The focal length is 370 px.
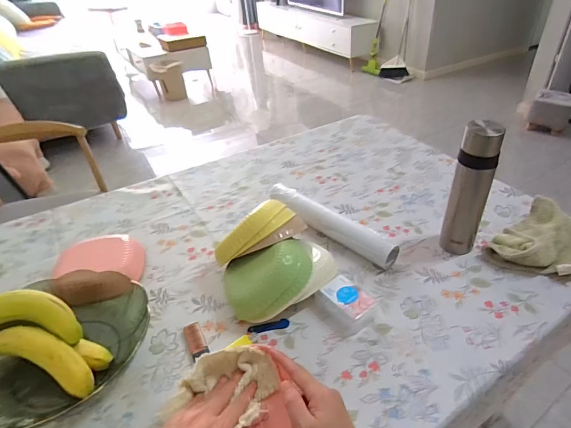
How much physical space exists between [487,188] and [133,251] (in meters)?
0.636

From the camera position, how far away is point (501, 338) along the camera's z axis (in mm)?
506

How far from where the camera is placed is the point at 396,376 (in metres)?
0.481

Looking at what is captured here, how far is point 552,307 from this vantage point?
541 millimetres

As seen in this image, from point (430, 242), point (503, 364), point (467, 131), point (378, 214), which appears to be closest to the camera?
point (503, 364)

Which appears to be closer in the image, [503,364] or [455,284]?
[503,364]

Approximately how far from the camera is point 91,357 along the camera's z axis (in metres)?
0.529

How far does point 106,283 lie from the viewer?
0.605m

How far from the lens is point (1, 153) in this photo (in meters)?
2.110

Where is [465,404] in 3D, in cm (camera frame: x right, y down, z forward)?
(23.2, 24.6, 44.4)

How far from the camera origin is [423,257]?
657 millimetres

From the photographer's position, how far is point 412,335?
52.8 centimetres

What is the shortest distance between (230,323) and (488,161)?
48.0 cm

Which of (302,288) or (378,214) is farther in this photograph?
(378,214)

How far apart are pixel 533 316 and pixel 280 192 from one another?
1.681 ft

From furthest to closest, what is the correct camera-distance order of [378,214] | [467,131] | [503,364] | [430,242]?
[378,214] → [430,242] → [467,131] → [503,364]

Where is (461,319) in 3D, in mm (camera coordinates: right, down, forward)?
(276, 165, 545)

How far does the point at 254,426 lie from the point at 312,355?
0.122 meters

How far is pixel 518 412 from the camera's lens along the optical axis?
1.064 metres

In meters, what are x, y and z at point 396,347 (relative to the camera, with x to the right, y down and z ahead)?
(0.163, 0.194, 0.517)

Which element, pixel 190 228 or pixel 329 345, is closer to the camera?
pixel 329 345

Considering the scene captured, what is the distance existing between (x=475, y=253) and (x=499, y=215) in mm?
160

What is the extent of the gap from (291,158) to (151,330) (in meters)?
0.567
